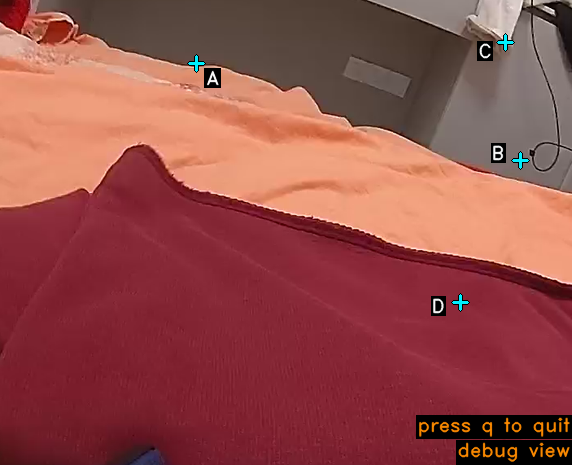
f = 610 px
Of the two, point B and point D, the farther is point B.
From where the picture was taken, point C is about 166.1 cm away.
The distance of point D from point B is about 168.2 cm.
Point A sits 232.1 cm from the camera.
